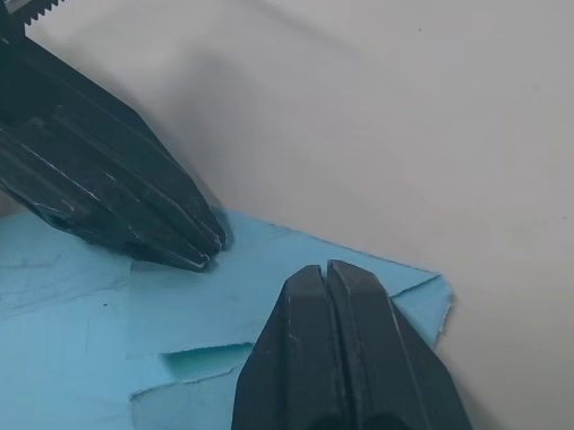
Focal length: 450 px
Could you check if pixel [332, 341] is closer to the camera than 4 cm?
nope
Could you check if pixel [303, 190] is closer to the camera than 7 cm?
nope
Could you check if pixel [145, 404] is closer to the camera than 4 cm?
nope
Could you check if pixel [197, 412] is closer to the camera than 3.8 cm?
nope
Could you check if pixel [186, 258] is closer to the camera than 5 cm?
nope
Could you check if pixel [120, 231] is closer to the camera than 7.6 cm?
nope
